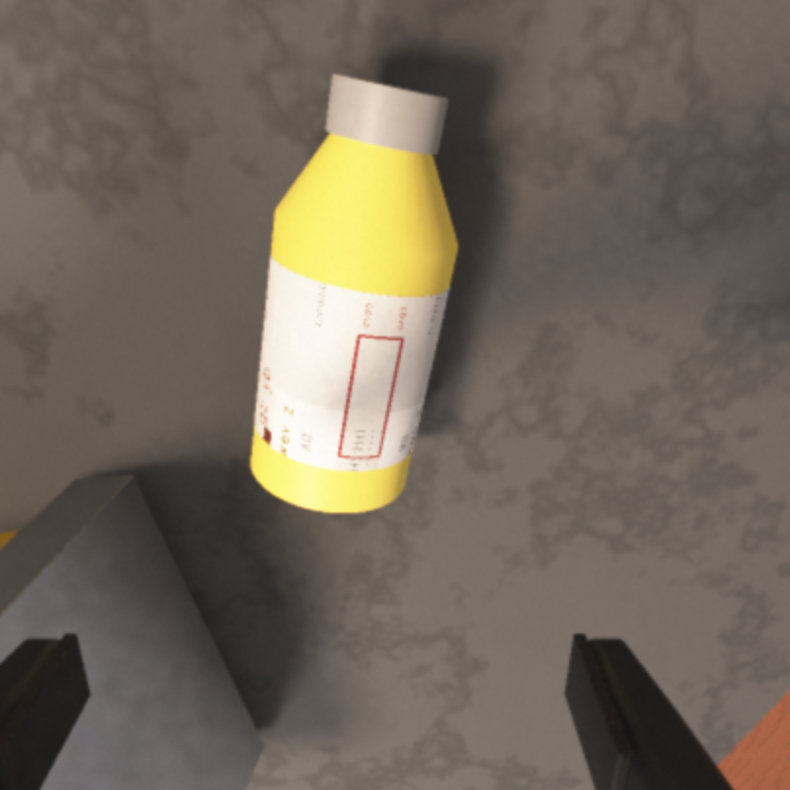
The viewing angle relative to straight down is 24°.
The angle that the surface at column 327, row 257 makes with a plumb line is 67°.
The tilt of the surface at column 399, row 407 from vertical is 49°.
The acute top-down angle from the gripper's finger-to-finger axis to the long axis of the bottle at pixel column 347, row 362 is 80°.
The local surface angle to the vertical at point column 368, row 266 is 89°.
